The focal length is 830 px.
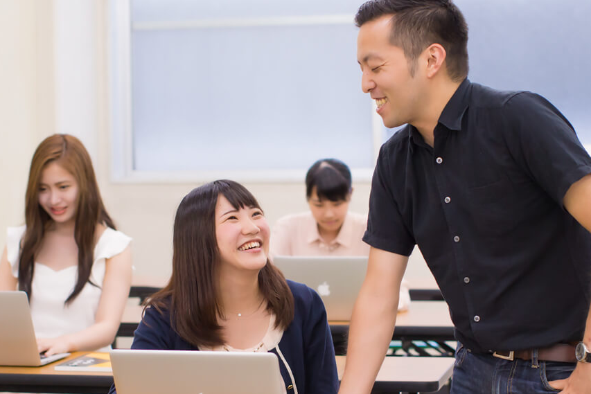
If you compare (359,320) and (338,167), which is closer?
(359,320)

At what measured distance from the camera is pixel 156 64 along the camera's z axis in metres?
5.29

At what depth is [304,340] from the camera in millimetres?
2025

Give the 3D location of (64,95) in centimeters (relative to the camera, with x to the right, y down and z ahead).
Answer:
(-136, -60, 483)

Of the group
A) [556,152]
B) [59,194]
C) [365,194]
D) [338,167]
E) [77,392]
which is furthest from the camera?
[365,194]

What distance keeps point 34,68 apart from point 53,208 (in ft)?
7.25

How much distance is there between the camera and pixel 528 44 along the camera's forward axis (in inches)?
193

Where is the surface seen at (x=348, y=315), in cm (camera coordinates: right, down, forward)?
(19, 44, 308)

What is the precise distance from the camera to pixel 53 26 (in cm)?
474

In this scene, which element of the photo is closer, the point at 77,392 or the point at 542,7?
the point at 77,392

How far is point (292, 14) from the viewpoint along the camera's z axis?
5.11m

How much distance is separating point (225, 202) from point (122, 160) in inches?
136

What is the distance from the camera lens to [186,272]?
77.3 inches

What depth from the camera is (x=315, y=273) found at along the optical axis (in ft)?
9.92

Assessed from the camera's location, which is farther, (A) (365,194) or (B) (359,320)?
(A) (365,194)

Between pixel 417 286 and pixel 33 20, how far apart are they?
104 inches

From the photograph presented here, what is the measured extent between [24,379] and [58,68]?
2840 millimetres

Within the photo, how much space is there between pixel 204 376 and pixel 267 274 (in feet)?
1.90

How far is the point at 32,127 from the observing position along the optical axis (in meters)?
4.70

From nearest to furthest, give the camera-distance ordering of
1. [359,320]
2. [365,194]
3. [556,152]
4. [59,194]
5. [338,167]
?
1. [556,152]
2. [359,320]
3. [59,194]
4. [338,167]
5. [365,194]

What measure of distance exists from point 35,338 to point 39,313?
462 millimetres

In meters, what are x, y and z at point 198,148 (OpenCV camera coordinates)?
(-0.62, -0.31, 5.27)

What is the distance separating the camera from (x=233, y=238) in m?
1.95
